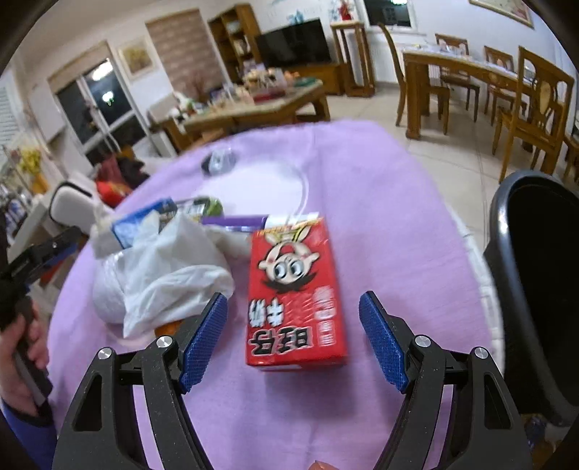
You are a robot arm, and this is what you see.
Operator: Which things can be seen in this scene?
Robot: A red box with a cartoon face, a crumpled white item, a lavender cloth, blue-tipped gripper fingers, wooden chairs and tables, and a dark screen.
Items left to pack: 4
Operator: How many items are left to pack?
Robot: 4 items
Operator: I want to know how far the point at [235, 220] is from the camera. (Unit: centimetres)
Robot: 17.3 cm.
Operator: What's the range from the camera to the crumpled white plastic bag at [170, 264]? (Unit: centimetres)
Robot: 12.9 cm.
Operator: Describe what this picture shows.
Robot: A gripper with blue-tipped fingers is over a red box with a cartoon face on a lavender cloth, with a pile of assorted items beside it and a furnished room behind.
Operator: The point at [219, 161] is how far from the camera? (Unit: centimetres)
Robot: 29.1 cm.
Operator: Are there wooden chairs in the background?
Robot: Yes, there are wooden chairs in the background.
